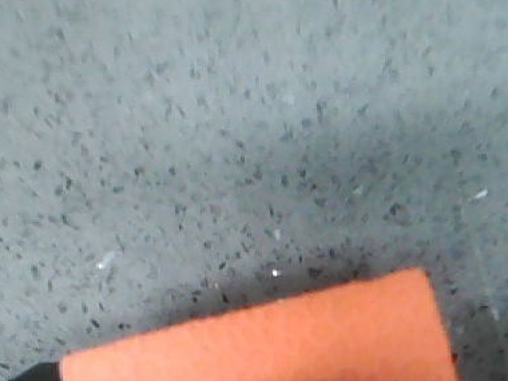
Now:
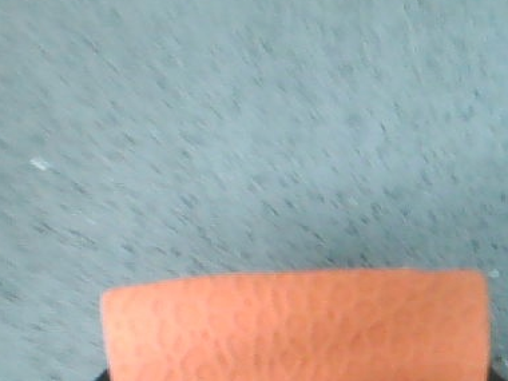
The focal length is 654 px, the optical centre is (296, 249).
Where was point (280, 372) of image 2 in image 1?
moved
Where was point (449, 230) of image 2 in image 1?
[422, 136]
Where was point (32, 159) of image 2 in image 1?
out of view
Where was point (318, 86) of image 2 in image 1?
out of view
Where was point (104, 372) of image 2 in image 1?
on the gripper
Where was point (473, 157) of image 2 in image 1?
[455, 37]
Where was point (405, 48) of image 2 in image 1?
out of view
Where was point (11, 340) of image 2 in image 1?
out of view
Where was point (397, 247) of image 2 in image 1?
[352, 159]
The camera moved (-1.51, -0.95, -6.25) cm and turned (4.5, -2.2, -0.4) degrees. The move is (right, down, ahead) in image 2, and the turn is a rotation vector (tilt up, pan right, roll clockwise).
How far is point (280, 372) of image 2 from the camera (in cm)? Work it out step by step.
Match in image 1: it moved, so can't triangulate
Depth by eye ≈ 9.6 cm
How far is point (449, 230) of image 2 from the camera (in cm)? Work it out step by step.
Match in image 1: (422, 136)
Lens distortion: small
Corrected for the turn = (422, 136) rotated by (-4.5, 2.2, 0.4) degrees = (447, 189)
Parallax in y = 189 − 230 = -41 px
Pixels from centre = 189 − 249 = -60 px
Depth = (focal length × move down − pixels from centre × move ahead) ÷ parallax = (654 × (-0.95) − (-60) × (-6.25)) ÷ (-41) = (-621.3 − 375) ÷ (-41) = -996.3 ÷ (-41) = 24.3 cm
